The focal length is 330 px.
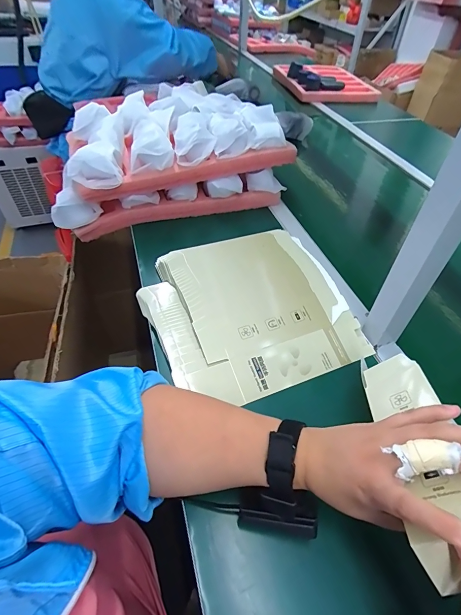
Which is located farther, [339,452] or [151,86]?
[151,86]

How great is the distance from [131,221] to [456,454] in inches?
24.35

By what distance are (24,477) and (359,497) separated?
0.240m

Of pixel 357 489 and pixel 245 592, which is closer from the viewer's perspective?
pixel 357 489

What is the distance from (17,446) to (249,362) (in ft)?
0.867

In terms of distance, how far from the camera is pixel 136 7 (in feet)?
3.372

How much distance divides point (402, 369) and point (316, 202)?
48.2cm

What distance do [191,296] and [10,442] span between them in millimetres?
288

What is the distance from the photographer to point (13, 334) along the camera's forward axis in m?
1.029

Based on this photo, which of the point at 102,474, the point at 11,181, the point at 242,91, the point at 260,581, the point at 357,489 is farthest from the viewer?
the point at 11,181

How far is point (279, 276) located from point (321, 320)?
0.311ft

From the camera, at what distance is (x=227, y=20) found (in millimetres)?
2103

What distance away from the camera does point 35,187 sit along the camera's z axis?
1.643m

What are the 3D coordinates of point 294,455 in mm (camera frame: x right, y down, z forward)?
(57, 130, 284)

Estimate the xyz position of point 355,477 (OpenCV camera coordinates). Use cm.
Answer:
(9.7, 13.1, 24.5)

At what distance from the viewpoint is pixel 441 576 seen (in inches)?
8.79

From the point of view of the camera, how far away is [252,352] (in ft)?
1.440

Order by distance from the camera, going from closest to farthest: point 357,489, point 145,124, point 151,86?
1. point 357,489
2. point 145,124
3. point 151,86

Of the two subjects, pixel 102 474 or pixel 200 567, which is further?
pixel 200 567

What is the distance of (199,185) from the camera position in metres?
0.665

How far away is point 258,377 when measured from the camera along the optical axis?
16.73 inches

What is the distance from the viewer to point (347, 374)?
44.5 centimetres

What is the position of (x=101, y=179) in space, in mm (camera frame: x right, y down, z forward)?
(-222, -222, 591)
